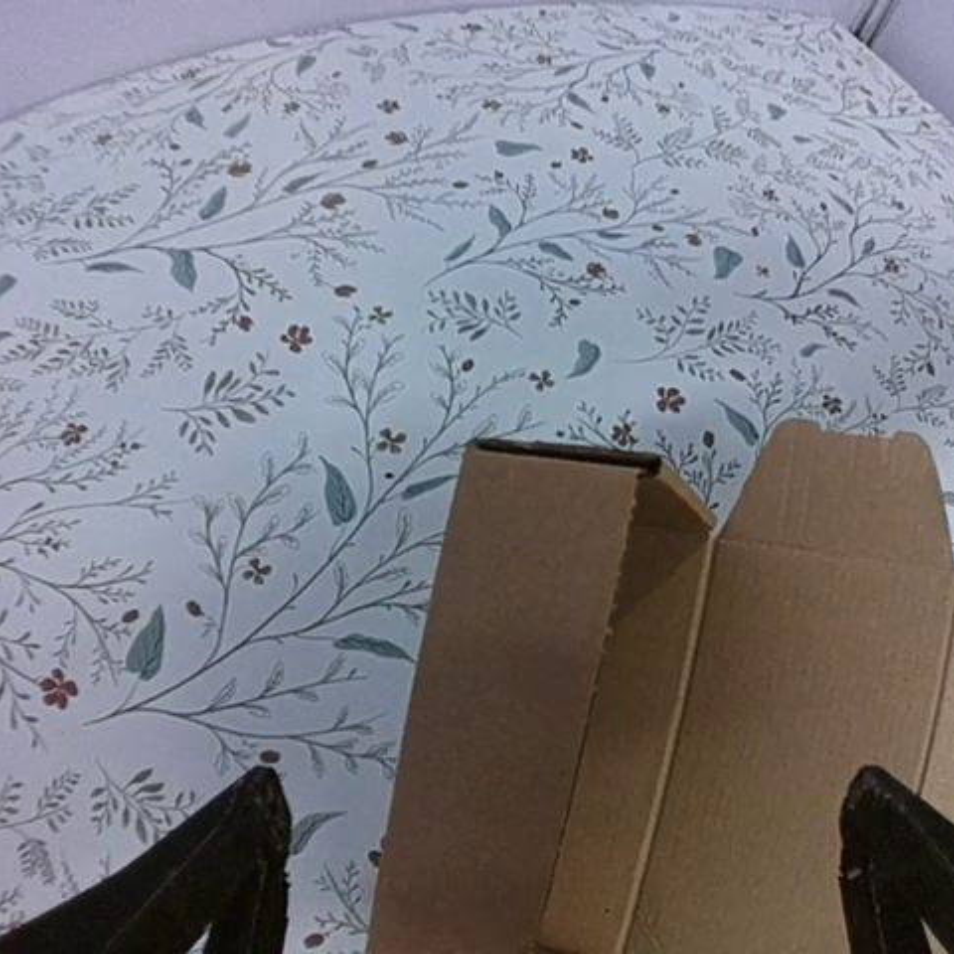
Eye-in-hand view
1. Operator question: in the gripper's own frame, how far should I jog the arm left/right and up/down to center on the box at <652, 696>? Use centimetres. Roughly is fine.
right by 3, then down by 8
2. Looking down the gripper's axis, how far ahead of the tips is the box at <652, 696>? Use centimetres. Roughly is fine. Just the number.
10
